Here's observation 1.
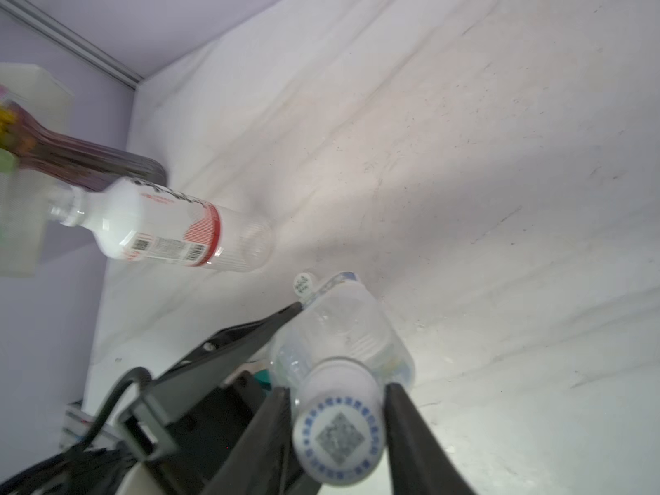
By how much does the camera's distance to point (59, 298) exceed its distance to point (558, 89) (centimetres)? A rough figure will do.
Looks like 33 centimetres.
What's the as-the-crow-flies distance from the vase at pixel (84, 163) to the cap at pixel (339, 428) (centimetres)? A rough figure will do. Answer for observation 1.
It's about 57 centimetres.
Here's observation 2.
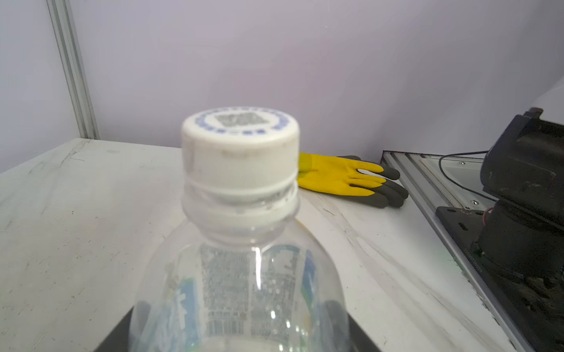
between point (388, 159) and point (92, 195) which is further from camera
It would be point (388, 159).
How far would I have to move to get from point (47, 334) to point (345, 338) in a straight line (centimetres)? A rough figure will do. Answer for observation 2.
Approximately 26 centimetres.
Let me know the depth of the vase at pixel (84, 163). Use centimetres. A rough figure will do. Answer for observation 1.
Somewhere near 45 centimetres.
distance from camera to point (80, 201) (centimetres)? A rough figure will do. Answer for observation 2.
Maybe 36 centimetres.
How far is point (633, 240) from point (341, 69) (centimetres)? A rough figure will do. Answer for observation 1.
They're about 37 centimetres apart.
